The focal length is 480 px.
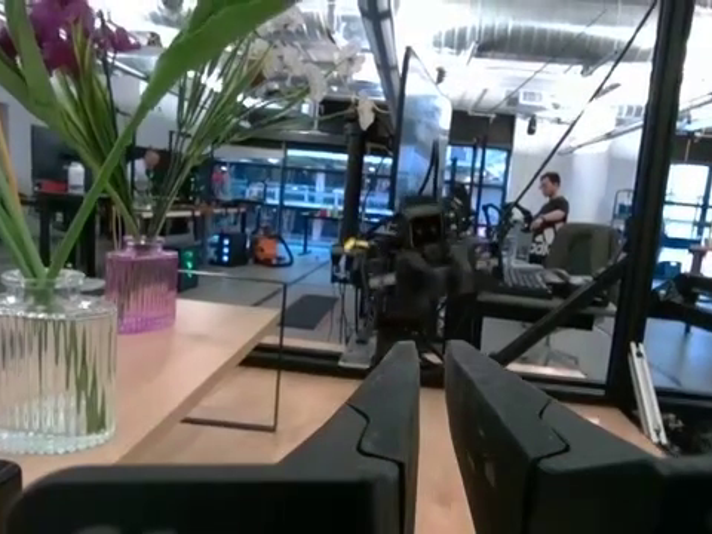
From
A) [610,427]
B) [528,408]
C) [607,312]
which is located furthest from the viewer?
[607,312]

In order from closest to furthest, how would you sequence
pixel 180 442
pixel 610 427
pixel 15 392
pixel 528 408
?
1. pixel 528 408
2. pixel 15 392
3. pixel 180 442
4. pixel 610 427

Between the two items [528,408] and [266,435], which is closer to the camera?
[528,408]

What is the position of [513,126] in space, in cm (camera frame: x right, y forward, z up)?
(158.4, 472.0, 140.3)

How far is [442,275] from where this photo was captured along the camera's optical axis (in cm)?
59.0

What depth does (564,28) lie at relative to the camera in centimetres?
429.0

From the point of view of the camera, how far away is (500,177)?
477.3cm

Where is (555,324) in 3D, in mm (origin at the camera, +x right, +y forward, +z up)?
(320, 749, -91)

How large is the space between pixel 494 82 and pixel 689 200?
2.20 metres

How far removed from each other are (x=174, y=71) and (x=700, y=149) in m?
5.43

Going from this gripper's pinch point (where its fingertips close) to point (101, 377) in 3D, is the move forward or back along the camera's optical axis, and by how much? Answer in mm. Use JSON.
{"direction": "forward", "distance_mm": 142}

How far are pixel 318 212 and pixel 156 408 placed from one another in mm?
4592

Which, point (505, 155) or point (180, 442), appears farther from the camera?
point (505, 155)

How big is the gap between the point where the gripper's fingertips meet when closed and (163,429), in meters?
0.22

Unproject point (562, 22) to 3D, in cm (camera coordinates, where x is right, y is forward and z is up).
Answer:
(189.6, 427.6, 223.5)

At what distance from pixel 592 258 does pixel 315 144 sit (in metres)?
2.81

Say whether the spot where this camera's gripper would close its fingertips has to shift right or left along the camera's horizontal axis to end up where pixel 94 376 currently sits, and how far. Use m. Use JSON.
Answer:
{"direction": "left", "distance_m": 0.148}

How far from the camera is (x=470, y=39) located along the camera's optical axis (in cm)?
442.5

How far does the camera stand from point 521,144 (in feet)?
15.48

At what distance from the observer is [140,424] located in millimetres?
262

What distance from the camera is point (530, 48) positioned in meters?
4.39

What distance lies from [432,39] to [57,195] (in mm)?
3676

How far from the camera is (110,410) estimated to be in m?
0.25

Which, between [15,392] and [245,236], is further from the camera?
[245,236]

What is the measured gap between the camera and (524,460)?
0.194 feet

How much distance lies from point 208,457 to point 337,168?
440.8 cm

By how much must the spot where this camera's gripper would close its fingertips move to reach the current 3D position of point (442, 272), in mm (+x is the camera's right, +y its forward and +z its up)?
(91, 481, 14)
